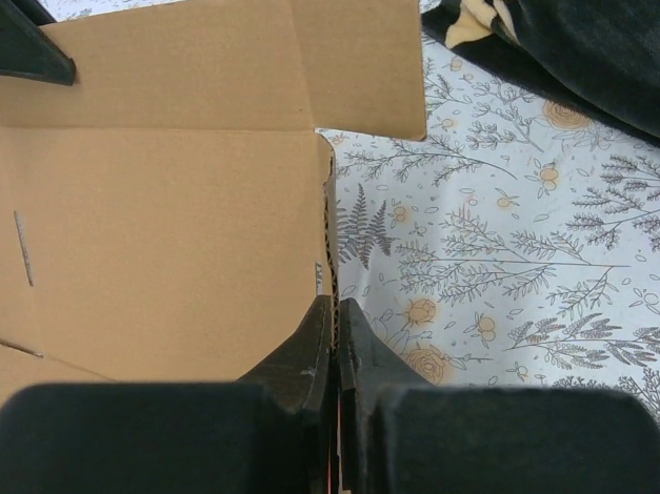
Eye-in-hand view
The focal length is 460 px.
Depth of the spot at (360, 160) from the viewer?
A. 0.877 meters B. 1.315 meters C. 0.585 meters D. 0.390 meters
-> D
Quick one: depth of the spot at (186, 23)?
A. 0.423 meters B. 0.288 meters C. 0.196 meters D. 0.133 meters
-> C
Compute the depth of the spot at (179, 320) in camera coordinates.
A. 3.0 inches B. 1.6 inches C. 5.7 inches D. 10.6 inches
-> D
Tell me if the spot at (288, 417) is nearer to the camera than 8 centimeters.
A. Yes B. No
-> A
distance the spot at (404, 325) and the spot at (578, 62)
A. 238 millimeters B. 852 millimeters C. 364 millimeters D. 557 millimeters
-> A
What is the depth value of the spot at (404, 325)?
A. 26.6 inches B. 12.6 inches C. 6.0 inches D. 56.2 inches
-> B
